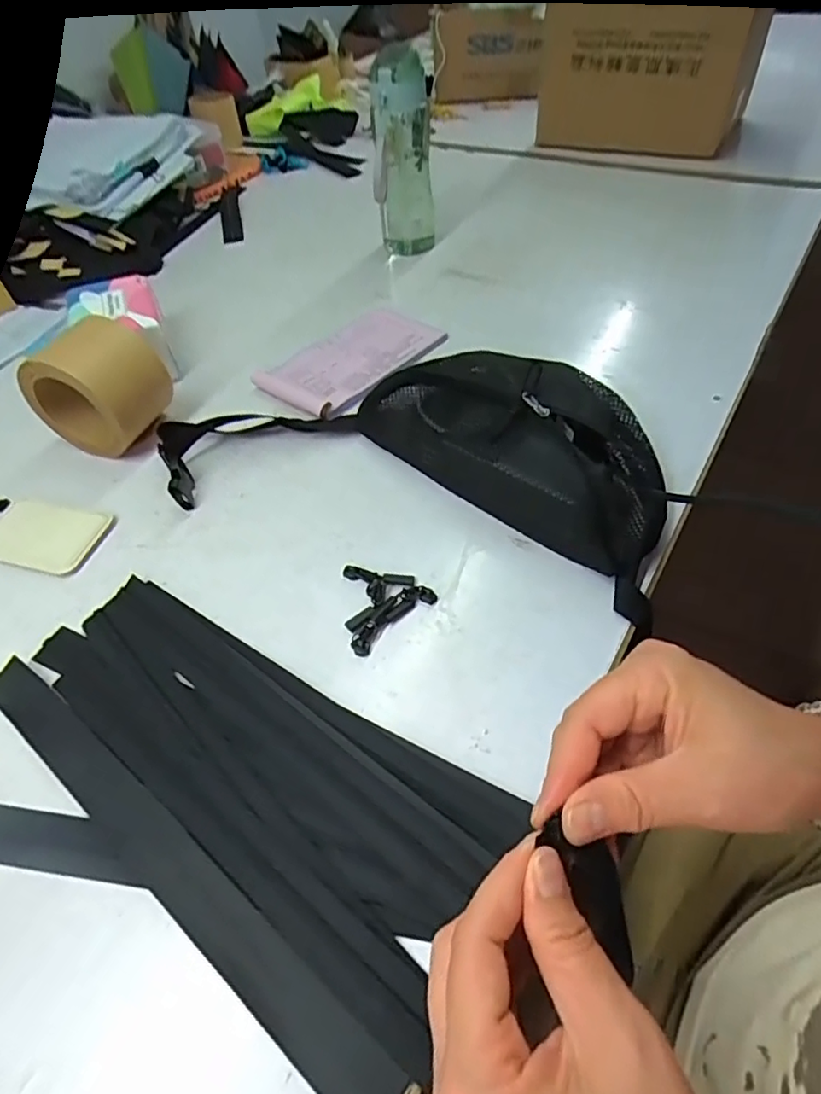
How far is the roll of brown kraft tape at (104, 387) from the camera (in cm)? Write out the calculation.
Opposite edges: (50, 342), (143, 436)
True span ~ 12.4 cm
Span in pixels = sqrt((143 - 50)**2 + (436 - 342)**2) = 132 px
Focal length ~ 590 px
Depth = focal length * true span / span in pixels = 590 * 12.4 / 132 = 55.4 cm
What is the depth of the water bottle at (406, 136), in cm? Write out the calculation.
Opposite edges: (398, 42), (405, 256)
True span ~ 27.0 cm
Span in pixels = sqrt((405 - 398)**2 + (256 - 42)**2) = 214 px
Depth = focal length * true span / span in pixels = 590 * 27.0 / 214 = 74.4 cm
